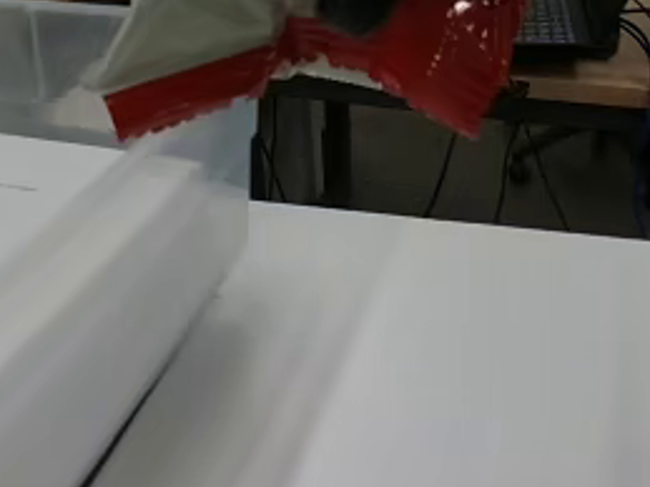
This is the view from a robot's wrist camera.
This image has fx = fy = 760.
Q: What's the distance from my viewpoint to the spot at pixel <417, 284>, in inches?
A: 21.5 inches.
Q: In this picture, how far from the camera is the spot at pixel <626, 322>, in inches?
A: 19.9 inches.
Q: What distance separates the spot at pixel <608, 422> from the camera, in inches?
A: 17.5 inches.
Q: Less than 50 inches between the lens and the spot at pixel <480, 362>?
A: Yep.
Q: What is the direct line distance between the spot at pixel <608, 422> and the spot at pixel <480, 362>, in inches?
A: 3.3 inches.
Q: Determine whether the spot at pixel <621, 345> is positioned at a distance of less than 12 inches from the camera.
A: Nope.
